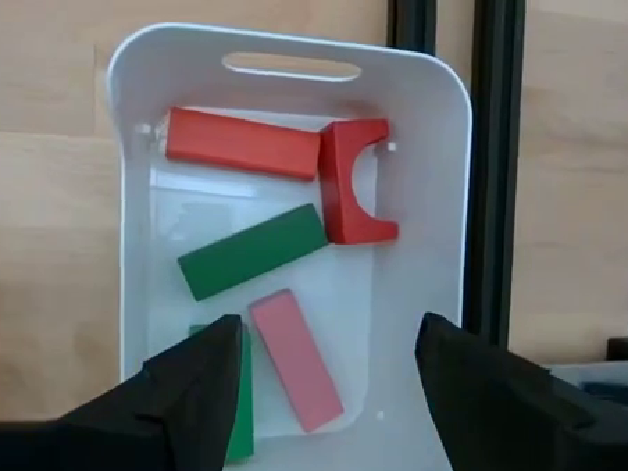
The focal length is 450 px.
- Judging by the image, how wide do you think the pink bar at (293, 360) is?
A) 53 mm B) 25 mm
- B)
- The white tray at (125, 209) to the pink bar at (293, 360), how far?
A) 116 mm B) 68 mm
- A)
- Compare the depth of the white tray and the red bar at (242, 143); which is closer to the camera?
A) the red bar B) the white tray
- B)
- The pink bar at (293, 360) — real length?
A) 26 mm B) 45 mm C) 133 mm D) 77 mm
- D)
